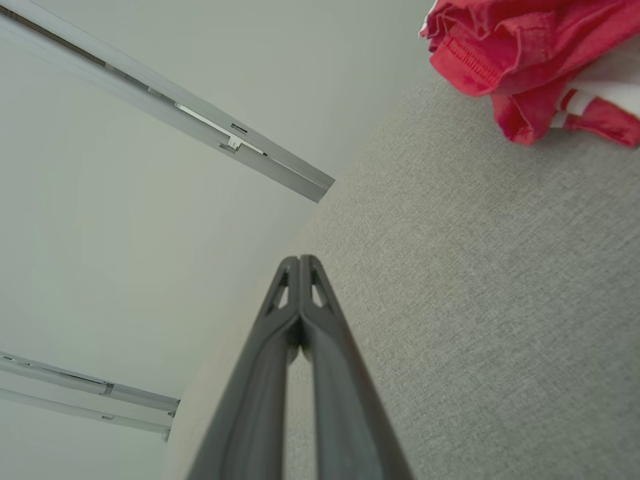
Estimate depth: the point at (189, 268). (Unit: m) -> It's about 0.876 meters away.
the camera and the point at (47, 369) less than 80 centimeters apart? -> No.
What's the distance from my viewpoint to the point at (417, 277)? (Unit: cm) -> It's about 22.9 centimeters away.
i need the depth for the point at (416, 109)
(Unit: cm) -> I'd say 33.0 centimeters.
